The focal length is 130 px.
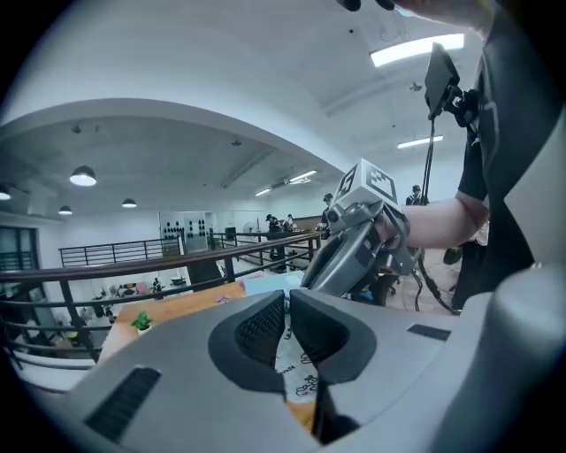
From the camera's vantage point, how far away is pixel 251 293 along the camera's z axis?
1.654 feet

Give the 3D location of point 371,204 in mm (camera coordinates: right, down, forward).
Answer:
(108, -25, 144)

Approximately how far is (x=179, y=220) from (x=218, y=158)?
12.984ft

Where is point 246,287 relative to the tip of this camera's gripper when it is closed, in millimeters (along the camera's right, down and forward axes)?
(-170, 222, 437)

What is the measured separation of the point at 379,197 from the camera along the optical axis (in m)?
0.133

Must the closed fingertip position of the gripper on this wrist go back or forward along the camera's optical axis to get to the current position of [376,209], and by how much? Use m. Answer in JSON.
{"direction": "forward", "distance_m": 0.023}

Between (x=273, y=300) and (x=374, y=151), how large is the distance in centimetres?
498.8

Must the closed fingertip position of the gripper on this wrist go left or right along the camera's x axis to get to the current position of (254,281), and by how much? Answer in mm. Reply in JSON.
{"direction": "left", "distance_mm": 147}

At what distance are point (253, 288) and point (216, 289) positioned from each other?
39.9 cm

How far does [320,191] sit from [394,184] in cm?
556.3

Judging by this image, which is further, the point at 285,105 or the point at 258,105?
the point at 285,105

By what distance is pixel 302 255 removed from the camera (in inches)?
61.70

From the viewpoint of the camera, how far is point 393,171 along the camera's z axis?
3249 mm

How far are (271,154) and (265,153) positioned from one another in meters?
0.312

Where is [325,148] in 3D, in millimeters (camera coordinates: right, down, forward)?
(676, -1252, 1935)

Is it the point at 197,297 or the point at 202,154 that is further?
the point at 202,154

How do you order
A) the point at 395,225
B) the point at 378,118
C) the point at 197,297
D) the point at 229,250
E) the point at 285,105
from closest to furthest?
the point at 395,225, the point at 197,297, the point at 229,250, the point at 285,105, the point at 378,118

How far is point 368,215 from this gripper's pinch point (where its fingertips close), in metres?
0.113

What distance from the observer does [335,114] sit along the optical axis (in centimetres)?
207.7

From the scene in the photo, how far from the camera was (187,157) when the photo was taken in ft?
10.198

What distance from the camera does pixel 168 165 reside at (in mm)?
3198

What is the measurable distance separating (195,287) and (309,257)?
4.782 feet

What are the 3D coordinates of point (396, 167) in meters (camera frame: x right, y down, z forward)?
(3.469, -1.773, 3.175)

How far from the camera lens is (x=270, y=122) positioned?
3.841ft

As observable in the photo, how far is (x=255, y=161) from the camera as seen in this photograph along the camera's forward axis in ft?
12.995

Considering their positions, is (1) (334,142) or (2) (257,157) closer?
(1) (334,142)

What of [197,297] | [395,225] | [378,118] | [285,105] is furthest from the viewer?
[378,118]
